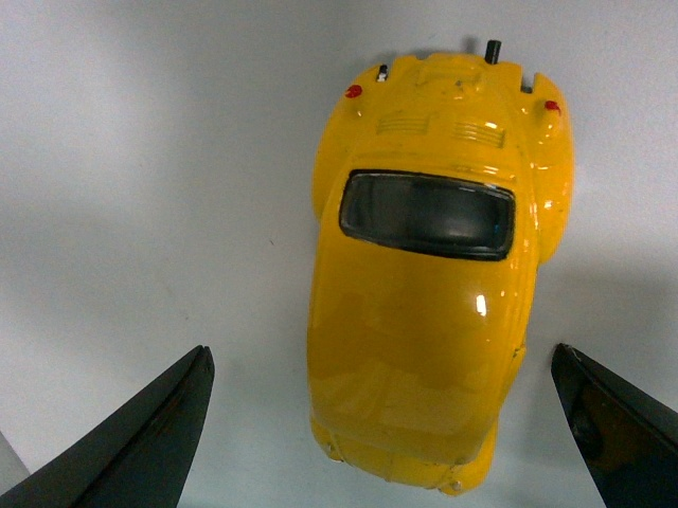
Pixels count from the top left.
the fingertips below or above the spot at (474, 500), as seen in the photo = Above.
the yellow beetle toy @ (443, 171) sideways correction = Right: 7 mm.
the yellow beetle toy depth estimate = 64 mm.
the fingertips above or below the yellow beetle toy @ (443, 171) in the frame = Below.
